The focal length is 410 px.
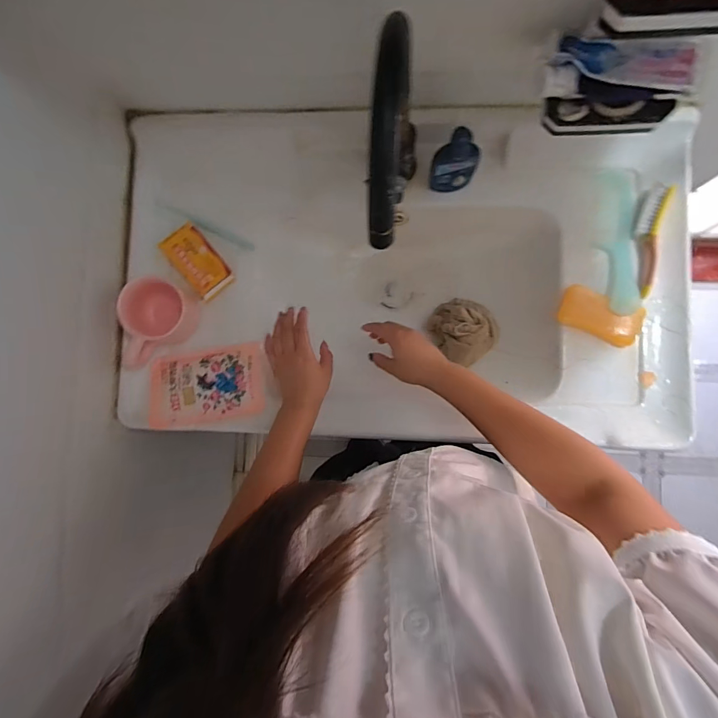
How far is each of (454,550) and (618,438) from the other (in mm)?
440

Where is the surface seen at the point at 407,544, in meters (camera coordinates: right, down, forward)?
(0.029, 0.111, 0.242)

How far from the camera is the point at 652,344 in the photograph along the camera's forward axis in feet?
1.828

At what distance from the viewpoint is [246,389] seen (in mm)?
587

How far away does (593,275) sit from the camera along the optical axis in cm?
58.3

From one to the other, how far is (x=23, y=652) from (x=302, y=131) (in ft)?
2.459

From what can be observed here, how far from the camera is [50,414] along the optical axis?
0.475 metres

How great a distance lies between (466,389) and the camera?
47.0 centimetres

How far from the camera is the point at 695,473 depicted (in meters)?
1.376

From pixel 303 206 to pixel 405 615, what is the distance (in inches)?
23.43

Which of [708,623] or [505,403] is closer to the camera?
[708,623]

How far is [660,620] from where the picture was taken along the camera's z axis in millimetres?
196

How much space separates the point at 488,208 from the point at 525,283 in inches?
5.16

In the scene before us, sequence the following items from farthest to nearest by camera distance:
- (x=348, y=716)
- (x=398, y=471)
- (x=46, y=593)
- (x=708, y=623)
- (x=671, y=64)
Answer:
(x=46, y=593) > (x=671, y=64) > (x=398, y=471) > (x=708, y=623) > (x=348, y=716)

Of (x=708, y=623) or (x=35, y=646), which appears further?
(x=35, y=646)

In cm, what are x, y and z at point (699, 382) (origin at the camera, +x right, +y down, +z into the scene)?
(124.8, 8.5, 148.5)

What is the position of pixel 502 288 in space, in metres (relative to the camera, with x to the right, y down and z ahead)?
(0.232, -0.114, 0.654)

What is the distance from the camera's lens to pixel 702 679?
0.168 meters

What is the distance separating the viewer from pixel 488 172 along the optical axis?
0.618 meters

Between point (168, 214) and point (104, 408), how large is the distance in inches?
12.05

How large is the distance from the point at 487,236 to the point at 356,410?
35.9 cm

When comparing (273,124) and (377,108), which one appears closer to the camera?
(377,108)

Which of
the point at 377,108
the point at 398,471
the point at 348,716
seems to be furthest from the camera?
the point at 398,471
